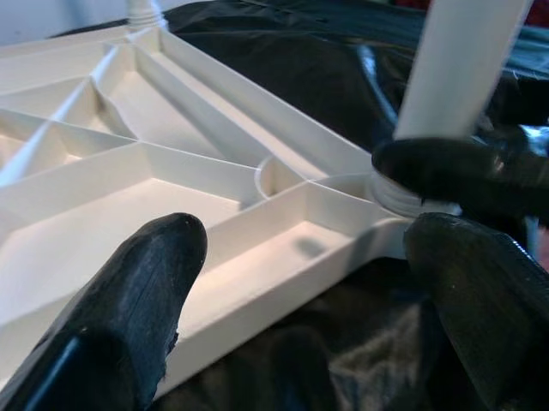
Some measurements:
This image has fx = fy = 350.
Find the depth of pixel [21, 264]. Use centimetres. Around 18.7 centimetres.
How much distance separates the camera from pixel [307, 338]? Use centimetres. Around 16.6 centimetres.
Which object has the greater depth, pixel [311, 134] or pixel [444, 160]? Pixel [311, 134].
